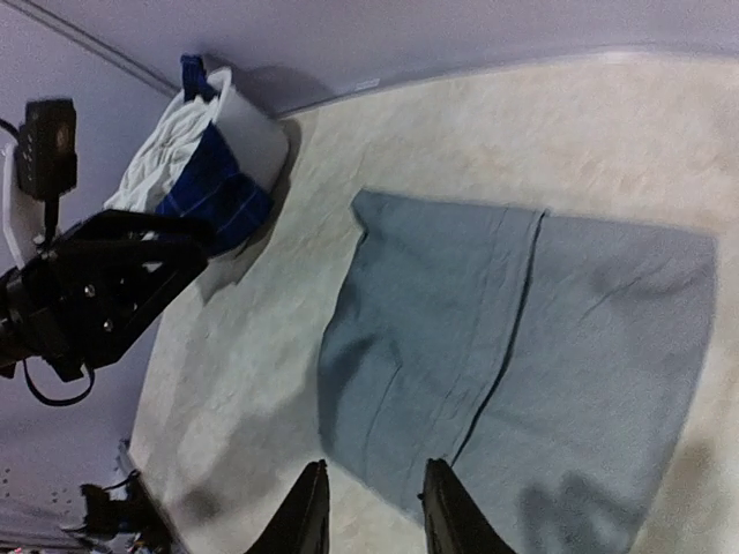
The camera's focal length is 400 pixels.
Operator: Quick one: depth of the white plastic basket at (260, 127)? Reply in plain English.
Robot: The depth of the white plastic basket at (260, 127) is 20.0 inches.
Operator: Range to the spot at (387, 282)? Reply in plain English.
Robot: Looking through the camera, the spot at (387, 282) is about 12.8 inches away.
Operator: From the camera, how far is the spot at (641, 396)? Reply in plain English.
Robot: The spot at (641, 396) lies at roughly 7.1 inches from the camera.
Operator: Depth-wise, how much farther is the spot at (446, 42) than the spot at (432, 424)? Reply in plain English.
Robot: In this image, the spot at (446, 42) is behind the spot at (432, 424) by roughly 5.4 inches.
